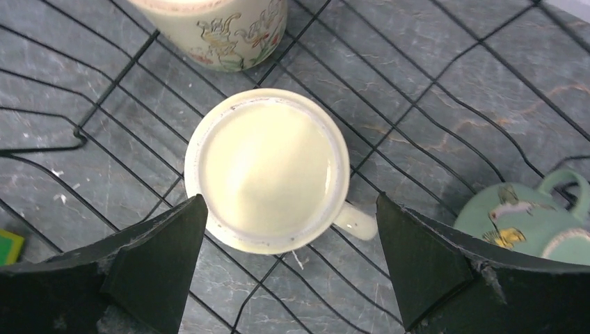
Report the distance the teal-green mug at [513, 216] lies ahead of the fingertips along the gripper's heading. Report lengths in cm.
Something like 3.0 centimetres.
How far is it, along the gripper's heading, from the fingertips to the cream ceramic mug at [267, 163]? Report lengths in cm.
That'd be 3.4 centimetres.
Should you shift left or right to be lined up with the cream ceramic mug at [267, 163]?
Looks like left.
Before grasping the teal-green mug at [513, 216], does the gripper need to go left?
No
